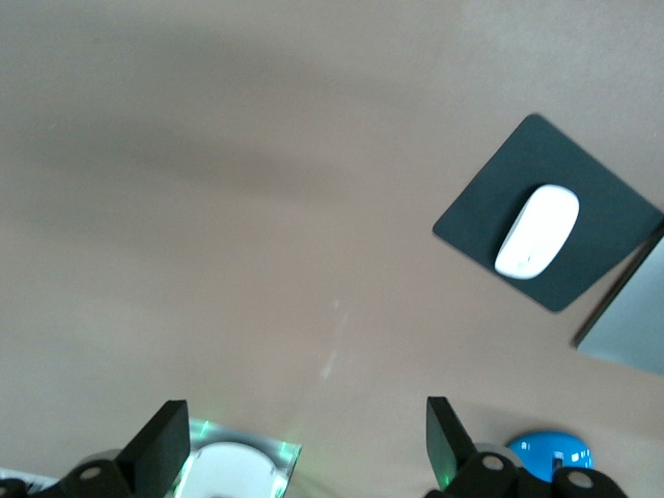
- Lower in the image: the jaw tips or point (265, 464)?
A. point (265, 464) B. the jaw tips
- A
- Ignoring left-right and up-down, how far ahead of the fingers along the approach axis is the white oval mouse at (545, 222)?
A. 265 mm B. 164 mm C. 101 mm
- A
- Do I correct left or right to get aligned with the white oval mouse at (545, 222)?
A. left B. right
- B
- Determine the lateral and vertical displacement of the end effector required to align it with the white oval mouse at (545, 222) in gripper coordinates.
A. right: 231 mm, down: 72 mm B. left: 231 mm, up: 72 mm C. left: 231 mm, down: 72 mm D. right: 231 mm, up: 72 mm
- D
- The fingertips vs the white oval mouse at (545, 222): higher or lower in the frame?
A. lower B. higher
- A
